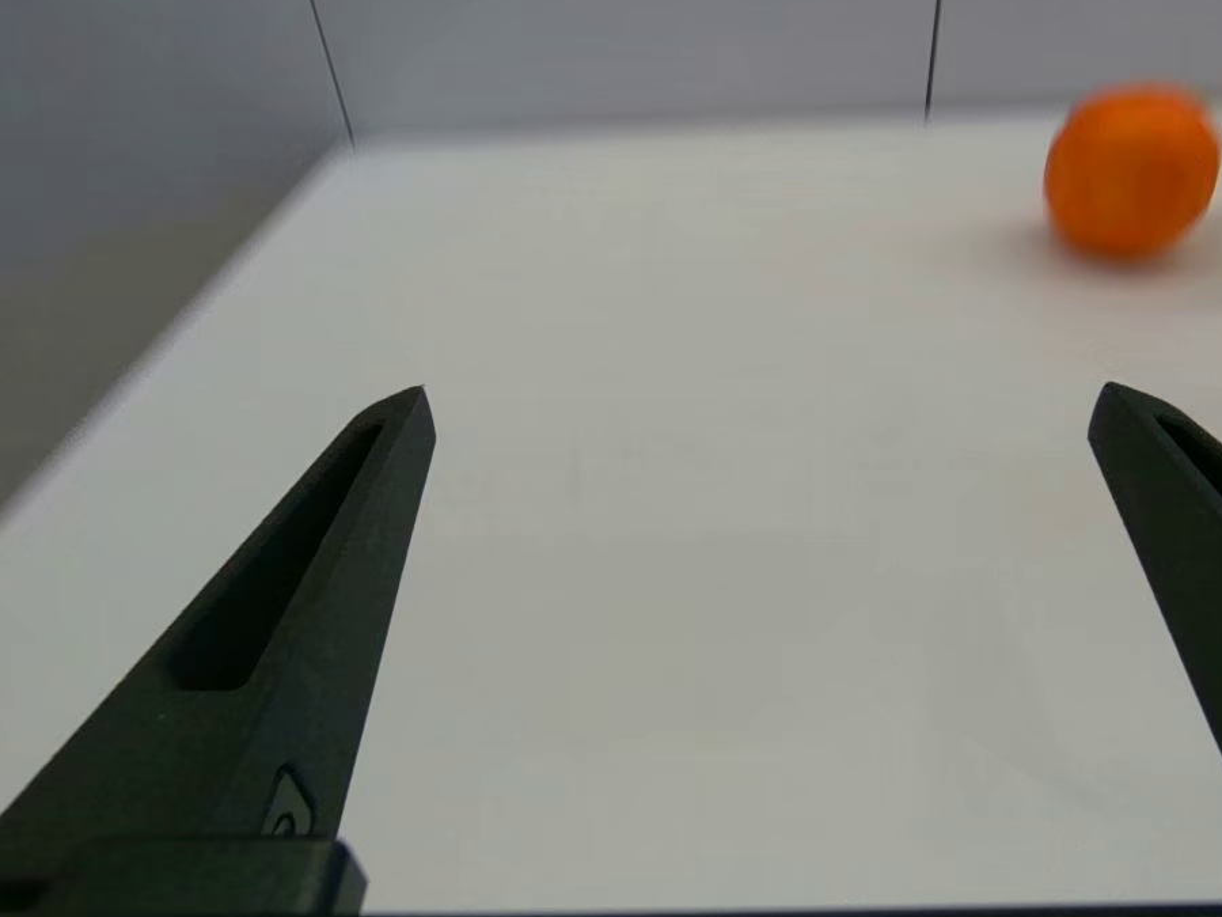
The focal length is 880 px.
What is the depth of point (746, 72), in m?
0.589
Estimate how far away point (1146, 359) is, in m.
0.353
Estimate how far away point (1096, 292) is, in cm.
39.5
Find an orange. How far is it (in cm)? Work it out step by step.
Location: (1133, 163)
Endpoints: (1132, 86), (1132, 258)
Size in the image = 258 - 86 = 172 px
Real size ≈ 7.7 cm
Distance = focal length × real size / size in the image = 880 × 7.7 / 172 = 39.4 cm
